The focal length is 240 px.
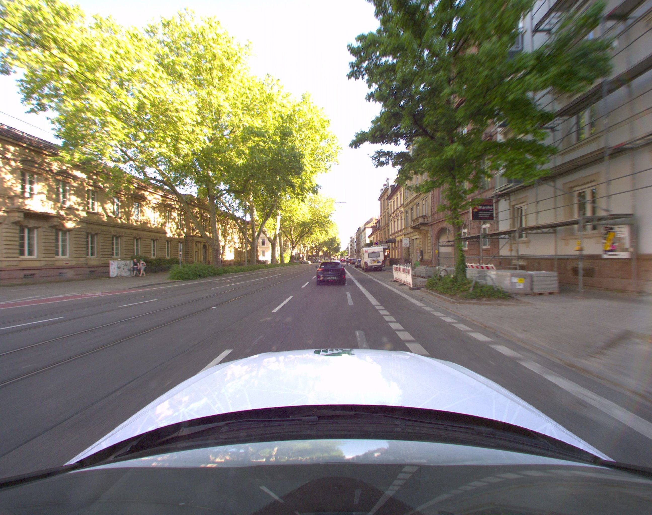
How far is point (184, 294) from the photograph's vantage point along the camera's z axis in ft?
37.1

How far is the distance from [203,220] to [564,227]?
44.6 m

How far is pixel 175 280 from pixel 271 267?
22.6 m

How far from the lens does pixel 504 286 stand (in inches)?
326

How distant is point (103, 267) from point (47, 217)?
6.52m

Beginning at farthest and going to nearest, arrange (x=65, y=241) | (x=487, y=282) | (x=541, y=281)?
1. (x=65, y=241)
2. (x=487, y=282)
3. (x=541, y=281)

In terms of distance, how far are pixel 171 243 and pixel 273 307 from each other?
3363cm

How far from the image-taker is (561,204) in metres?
10.1

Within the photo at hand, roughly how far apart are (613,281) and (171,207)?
41.5 m

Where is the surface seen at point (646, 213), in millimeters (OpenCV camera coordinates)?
(9381, -1239, 7244)

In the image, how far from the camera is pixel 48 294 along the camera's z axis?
12.6 m

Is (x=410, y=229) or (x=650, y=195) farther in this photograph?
(x=410, y=229)

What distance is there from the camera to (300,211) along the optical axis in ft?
163

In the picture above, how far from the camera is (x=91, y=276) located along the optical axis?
23039mm

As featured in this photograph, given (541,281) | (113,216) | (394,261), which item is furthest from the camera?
(394,261)

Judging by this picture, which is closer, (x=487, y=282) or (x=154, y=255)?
(x=487, y=282)

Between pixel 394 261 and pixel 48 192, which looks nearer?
pixel 48 192

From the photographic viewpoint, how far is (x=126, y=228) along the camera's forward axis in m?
26.9

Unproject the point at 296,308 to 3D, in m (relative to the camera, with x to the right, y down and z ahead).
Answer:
(-1.05, 1.58, 7.46)

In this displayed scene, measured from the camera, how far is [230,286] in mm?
14405

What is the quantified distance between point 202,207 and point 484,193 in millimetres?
39561

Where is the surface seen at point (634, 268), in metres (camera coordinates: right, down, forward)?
(9.39, 0.39, 7.53)

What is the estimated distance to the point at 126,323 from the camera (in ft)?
19.9
